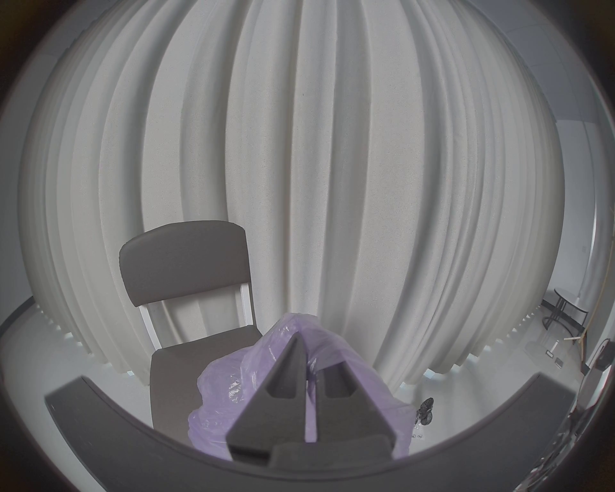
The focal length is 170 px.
What's the range from the camera to the spot at pixel x=282, y=118 in centimetres?
34.9 cm.
What's the range from the camera to the spot at pixel x=205, y=267 in centimetres?
43.9 cm.
What's the range from the camera to the spot at pixel x=242, y=194 in centimetres?
43.2 cm.
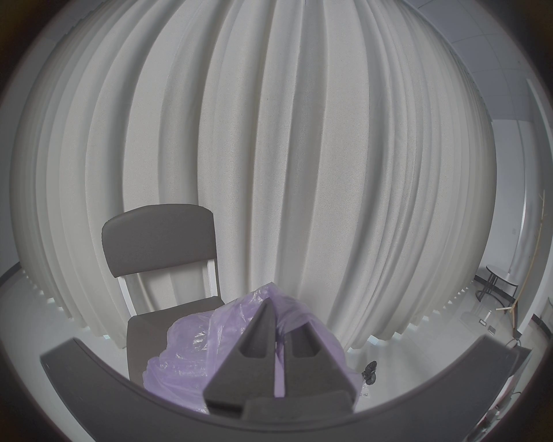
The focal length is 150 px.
What's the range from the camera to the spot at pixel x=284, y=95 in centimetres?
30.6 cm.
What's the range from the camera to the spot at pixel x=170, y=127 in centimetres?
37.0 cm.
What's the range from the camera to the spot at pixel x=273, y=274 in centimetres?
38.9 cm.
